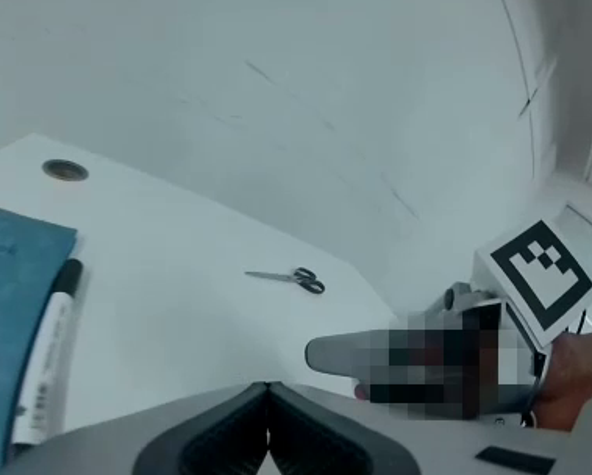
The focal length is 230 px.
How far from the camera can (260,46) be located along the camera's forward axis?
515mm

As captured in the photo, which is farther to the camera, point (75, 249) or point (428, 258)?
point (428, 258)

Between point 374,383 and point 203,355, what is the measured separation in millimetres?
135

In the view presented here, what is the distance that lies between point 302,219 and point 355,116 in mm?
388

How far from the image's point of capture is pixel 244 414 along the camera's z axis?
0.07 metres

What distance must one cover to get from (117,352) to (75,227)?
15.1cm

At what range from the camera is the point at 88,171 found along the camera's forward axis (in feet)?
0.90

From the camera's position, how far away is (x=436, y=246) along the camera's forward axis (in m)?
1.38

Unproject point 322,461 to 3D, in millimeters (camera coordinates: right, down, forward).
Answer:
(11, 71, 57)

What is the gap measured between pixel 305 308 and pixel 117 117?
0.61m

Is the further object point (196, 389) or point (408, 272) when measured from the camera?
point (408, 272)

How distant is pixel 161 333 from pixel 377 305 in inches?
22.17

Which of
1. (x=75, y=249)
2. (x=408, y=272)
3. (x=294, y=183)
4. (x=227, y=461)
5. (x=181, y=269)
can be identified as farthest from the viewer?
(x=408, y=272)

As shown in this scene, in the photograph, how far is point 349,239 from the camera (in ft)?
3.34

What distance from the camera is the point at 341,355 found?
14.2cm

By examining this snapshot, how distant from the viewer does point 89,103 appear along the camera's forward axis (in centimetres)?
40.4

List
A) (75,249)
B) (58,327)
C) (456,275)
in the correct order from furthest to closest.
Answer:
(456,275)
(75,249)
(58,327)

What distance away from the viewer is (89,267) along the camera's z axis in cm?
16.2

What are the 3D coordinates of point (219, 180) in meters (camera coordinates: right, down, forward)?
(-0.217, -0.168, 0.655)

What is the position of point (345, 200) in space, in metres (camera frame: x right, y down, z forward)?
(0.189, -0.140, 0.899)

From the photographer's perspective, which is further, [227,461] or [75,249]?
[75,249]

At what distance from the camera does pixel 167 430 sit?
0.159 feet

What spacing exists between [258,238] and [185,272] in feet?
0.76
